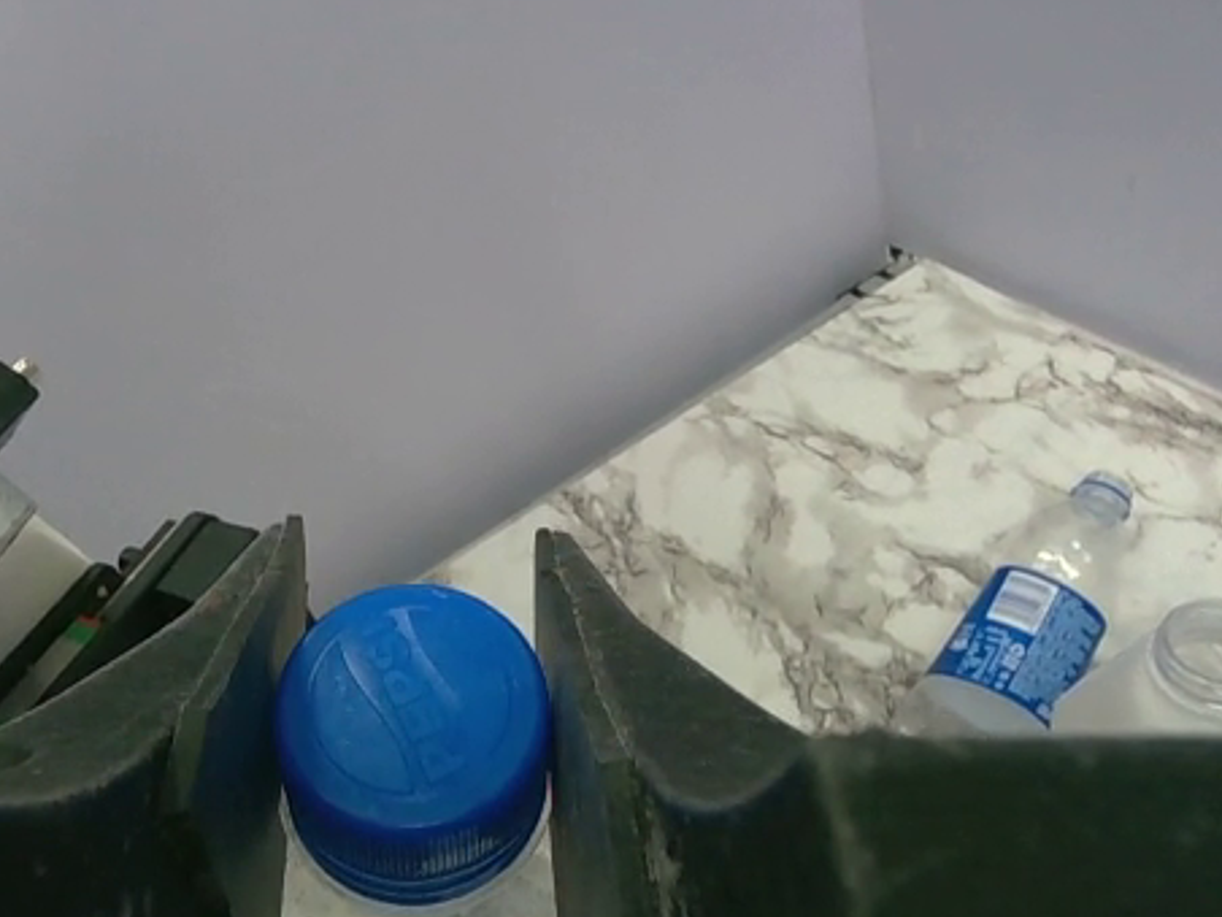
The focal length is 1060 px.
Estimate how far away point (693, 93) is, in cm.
74.0
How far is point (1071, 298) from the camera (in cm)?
75.7
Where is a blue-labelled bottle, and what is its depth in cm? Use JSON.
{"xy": [1034, 628], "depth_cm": 54.9}
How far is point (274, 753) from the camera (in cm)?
11.4
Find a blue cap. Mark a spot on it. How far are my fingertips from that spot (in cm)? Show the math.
Where the fingertips would meet: pixel (431, 558), depth ≈ 14.9 cm
Blue cap: pixel (414, 696), depth ≈ 11.2 cm
Ahead = object depth - fingertip depth = 11.2 - 14.9 = -3.7 cm
Right of the fingertips ≈ 0.0 cm
Down from the fingertips ≈ 1.0 cm
Total distance = √(ahead² + right² + down²) = √((-3.7)² + 0.0² + 1.0²) = 3.8 cm
